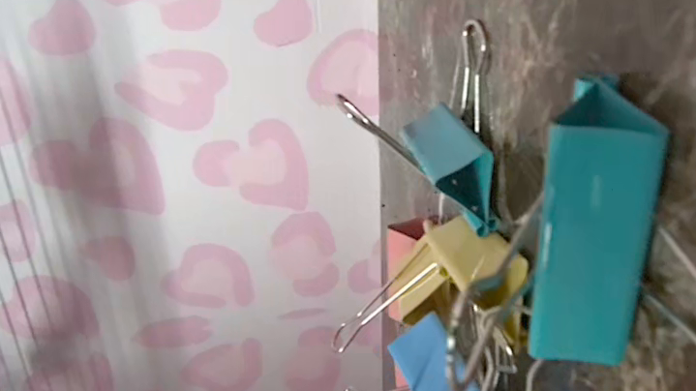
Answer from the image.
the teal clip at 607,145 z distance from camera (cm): 11.4
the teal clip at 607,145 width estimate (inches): 0.8
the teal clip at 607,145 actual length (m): 0.052
